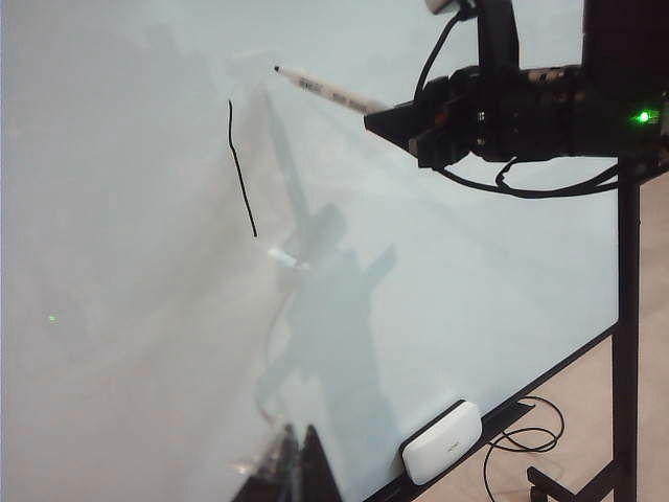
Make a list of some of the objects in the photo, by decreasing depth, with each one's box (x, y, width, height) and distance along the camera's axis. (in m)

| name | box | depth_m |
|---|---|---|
| black cable | [483, 396, 83, 106] | 1.475 |
| black metal stand | [527, 162, 118, 340] | 0.988 |
| white whiteboard eraser | [400, 401, 82, 84] | 0.630 |

